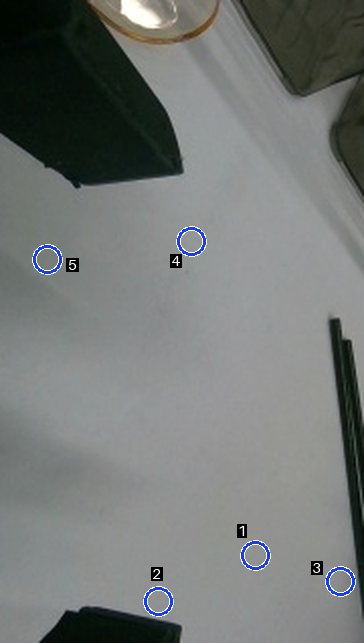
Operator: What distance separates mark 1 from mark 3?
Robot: 8.6 cm.
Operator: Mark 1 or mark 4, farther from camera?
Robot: Mark 1.
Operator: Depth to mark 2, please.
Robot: 16.4 cm.
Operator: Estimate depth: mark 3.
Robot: 24.4 cm.
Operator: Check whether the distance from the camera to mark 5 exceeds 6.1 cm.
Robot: Yes.
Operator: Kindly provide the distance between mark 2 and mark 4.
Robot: 14.0 cm.
